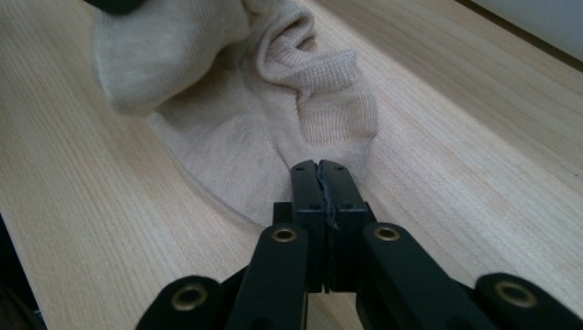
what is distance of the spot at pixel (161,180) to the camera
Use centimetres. Depth: 12.6 cm.
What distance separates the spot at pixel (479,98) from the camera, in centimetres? About 12.2 cm.
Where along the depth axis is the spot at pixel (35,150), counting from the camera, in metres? About 0.140 m.
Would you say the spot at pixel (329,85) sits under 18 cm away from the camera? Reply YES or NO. YES
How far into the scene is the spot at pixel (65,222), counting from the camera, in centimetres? Looks like 12.5 cm.
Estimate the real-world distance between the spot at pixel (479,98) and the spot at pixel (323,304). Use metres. They're about 0.102 m apart.
